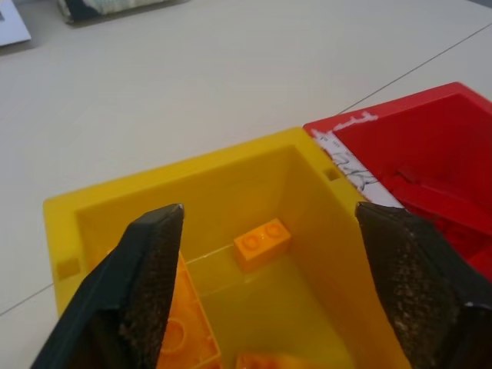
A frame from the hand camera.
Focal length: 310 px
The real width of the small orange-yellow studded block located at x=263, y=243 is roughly 2.0 cm.
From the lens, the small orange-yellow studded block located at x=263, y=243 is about 17.5 cm away.
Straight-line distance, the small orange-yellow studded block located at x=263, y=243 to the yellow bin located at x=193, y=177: 6.6 cm.
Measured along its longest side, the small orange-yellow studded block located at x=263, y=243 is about 3.4 cm.
